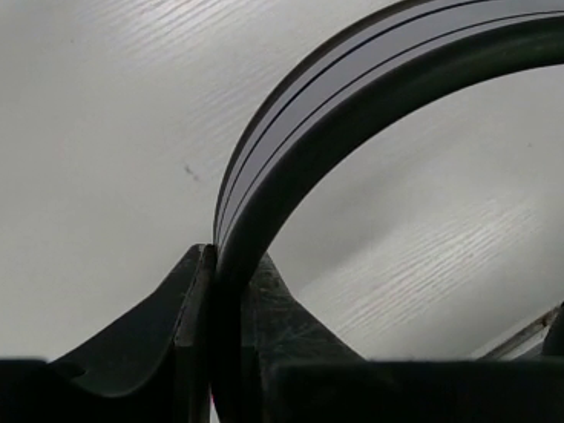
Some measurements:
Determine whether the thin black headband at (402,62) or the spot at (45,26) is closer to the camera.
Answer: the thin black headband at (402,62)
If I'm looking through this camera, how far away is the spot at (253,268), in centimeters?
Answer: 11.3 cm
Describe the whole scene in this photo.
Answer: A dark gripper at the bottom of the view is holding a curved black band that arcs up to the right, with a grey, dark-lined strip along its outer side. Behind it is a pale surface with faint grain lines and a small dark mark. Part of another object shows at the lower right edge.
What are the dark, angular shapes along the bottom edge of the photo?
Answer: The gripper's jaws
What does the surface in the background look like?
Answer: It is a pale, whitish-grey surface with faint wood-like grain lines.
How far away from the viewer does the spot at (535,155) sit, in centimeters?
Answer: 38.7 cm
